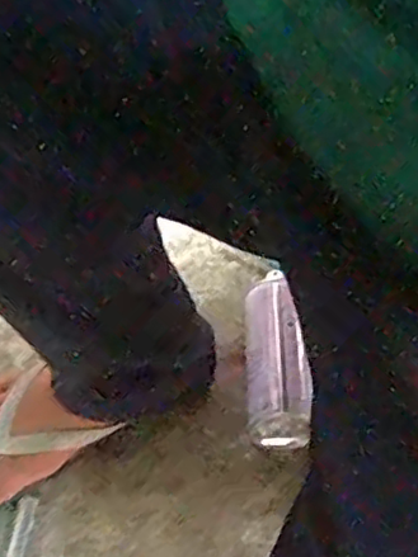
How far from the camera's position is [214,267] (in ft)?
2.82

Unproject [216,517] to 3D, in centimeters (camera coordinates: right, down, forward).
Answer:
(0.6, 21.5, 66.8)

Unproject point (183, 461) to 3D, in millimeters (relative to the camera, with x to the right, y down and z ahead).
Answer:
(-24, 171, 702)

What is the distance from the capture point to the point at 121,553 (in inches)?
25.70

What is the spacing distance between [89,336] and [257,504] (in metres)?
0.22

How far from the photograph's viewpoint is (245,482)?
2.245 feet

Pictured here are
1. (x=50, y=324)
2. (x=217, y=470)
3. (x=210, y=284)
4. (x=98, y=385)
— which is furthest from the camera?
(x=210, y=284)

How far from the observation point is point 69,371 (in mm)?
611

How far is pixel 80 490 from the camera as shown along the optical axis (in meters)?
0.69

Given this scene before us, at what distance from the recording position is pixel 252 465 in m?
0.69

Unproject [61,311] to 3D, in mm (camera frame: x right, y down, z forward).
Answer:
(-106, 25, 560)

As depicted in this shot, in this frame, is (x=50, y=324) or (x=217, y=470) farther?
(x=217, y=470)

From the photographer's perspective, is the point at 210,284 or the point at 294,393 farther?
the point at 210,284

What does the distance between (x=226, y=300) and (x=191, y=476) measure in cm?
21.5

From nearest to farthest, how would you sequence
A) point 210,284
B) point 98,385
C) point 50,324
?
point 50,324, point 98,385, point 210,284

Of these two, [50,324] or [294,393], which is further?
[294,393]

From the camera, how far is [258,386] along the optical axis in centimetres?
69.5

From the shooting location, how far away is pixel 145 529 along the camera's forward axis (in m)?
0.67

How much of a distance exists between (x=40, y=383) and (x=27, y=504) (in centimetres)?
10.7

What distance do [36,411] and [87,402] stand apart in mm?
57

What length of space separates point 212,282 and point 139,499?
267 millimetres

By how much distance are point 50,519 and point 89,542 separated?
42 millimetres

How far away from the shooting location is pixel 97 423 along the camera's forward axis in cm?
66.6
